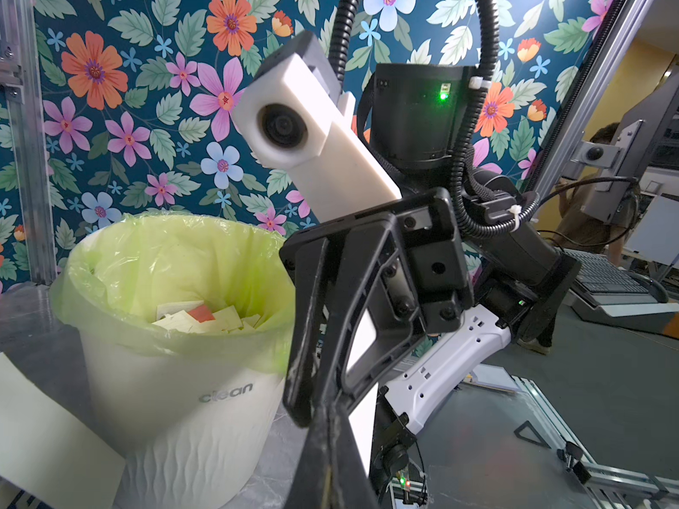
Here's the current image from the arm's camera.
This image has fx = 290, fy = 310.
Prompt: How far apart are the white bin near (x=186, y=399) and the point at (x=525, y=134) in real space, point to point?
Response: Just about 70.7 centimetres.

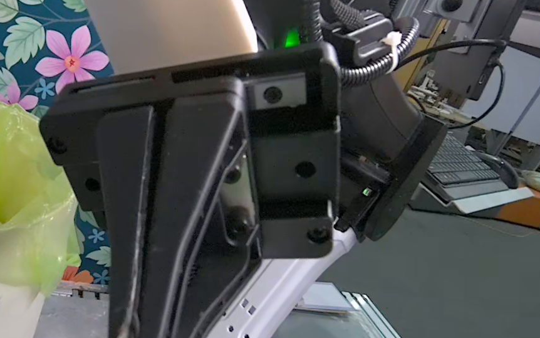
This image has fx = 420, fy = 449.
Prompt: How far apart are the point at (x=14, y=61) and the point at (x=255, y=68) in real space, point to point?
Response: Just about 53.2 centimetres.

